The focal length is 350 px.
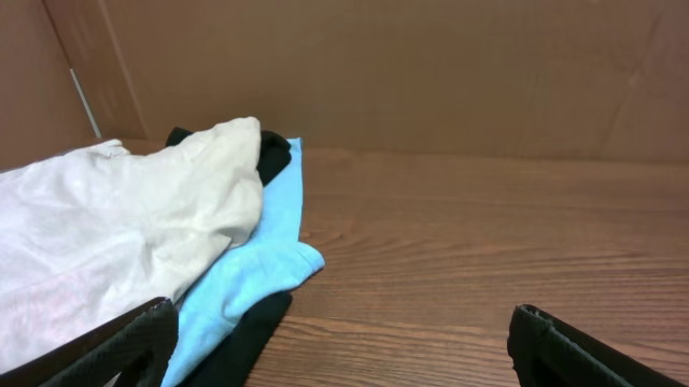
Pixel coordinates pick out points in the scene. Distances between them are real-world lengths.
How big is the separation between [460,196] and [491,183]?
0.071 metres

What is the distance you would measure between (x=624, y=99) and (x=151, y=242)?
2.233ft

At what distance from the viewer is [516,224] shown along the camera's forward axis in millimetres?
428

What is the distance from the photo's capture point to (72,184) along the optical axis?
38.0 cm

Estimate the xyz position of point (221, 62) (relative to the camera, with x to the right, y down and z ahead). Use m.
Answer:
(-0.200, -0.211, 0.557)

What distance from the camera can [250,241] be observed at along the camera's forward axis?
36.2cm

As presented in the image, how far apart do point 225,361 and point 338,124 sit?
1.411ft

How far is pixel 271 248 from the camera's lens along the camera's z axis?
351 mm

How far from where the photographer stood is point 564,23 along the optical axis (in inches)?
19.35

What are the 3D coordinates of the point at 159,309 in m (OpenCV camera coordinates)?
(-0.047, 0.029, 0.087)

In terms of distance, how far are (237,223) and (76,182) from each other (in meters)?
0.197

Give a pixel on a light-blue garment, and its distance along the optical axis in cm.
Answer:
(253,268), 31.8 cm

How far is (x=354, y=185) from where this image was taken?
0.507 meters

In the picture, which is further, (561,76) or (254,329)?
(561,76)

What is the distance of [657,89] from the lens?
0.535 metres

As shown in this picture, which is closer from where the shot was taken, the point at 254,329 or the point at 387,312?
the point at 254,329

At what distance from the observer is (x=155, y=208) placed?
35.6 centimetres

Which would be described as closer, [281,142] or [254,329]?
[254,329]
